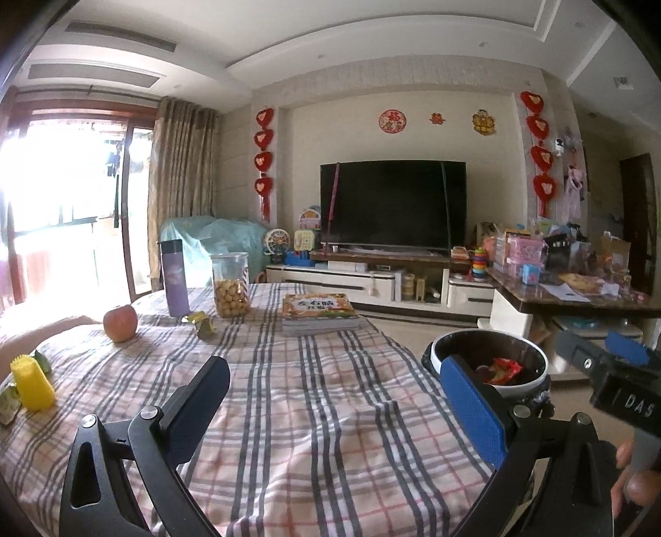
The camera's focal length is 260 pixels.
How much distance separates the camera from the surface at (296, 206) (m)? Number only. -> 2.46
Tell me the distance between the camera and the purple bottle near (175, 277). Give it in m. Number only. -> 0.56
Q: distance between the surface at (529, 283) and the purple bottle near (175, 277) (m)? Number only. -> 1.38
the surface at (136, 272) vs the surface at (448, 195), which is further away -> surface at (136, 272)
